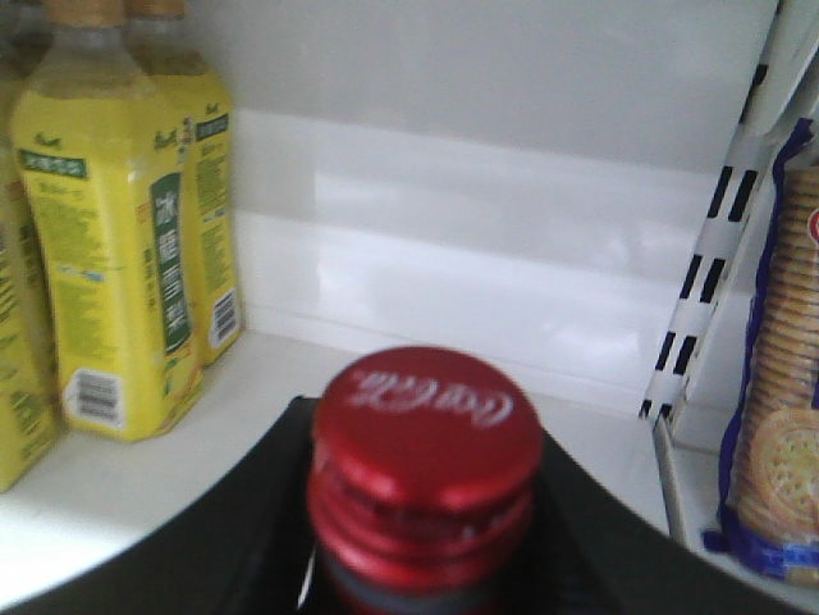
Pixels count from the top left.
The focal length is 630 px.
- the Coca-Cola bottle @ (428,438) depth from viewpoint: 0.078 m
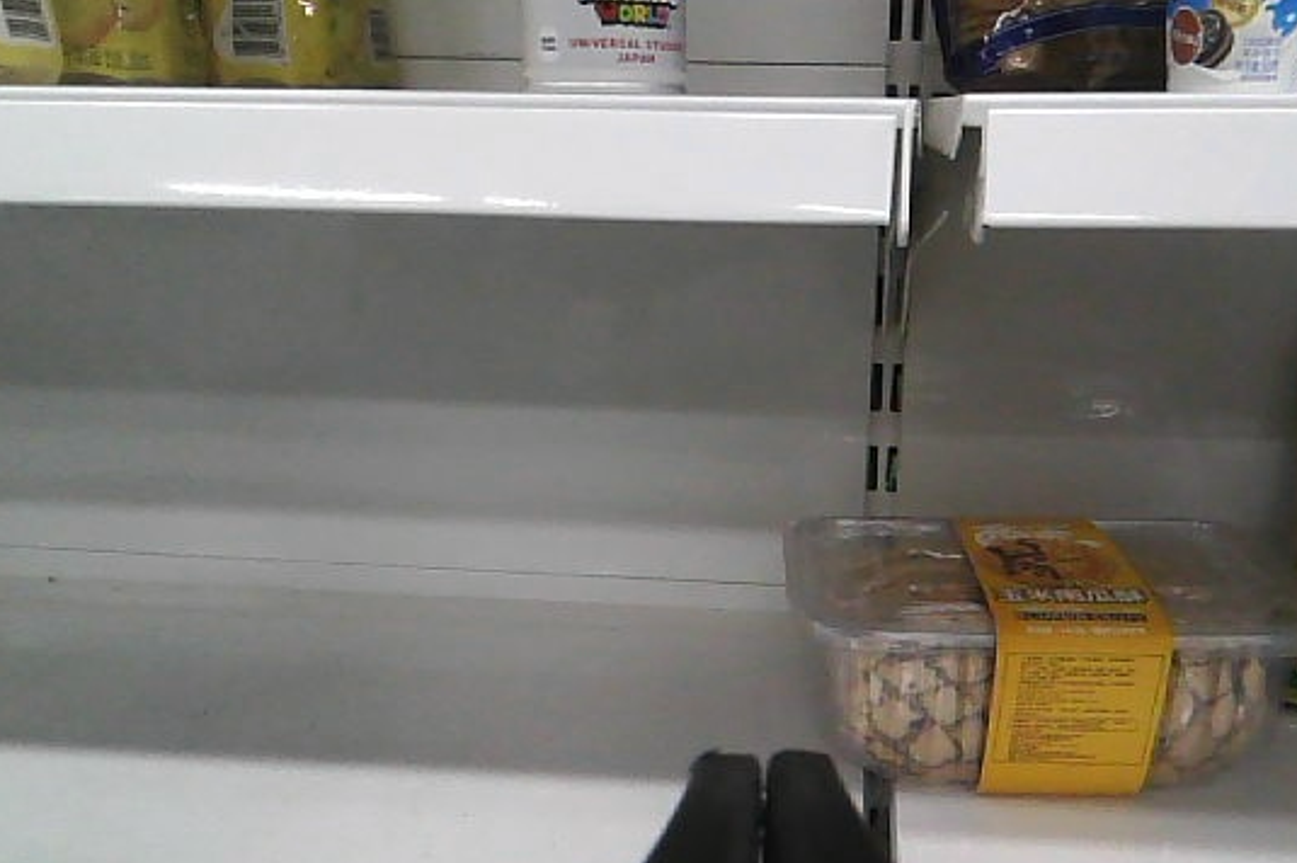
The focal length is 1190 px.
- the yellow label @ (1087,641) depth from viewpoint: 0.497 m
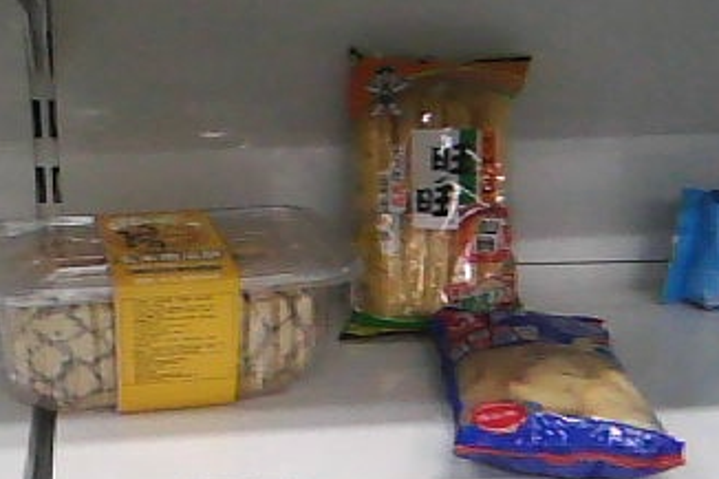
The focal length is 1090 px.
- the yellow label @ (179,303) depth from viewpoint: 0.622 m
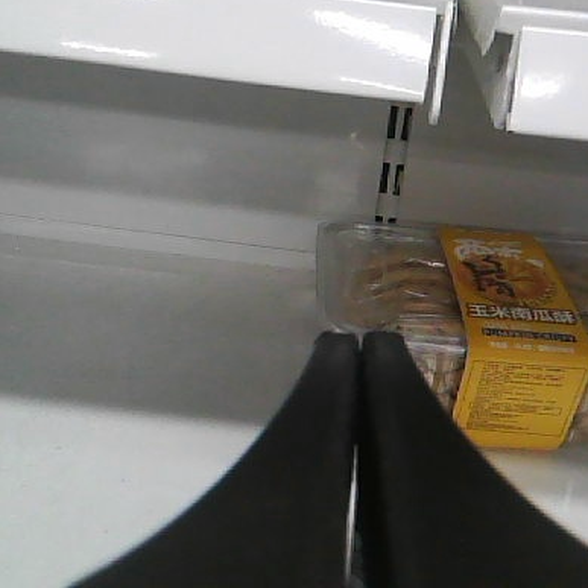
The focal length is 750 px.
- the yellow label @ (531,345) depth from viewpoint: 0.425 m
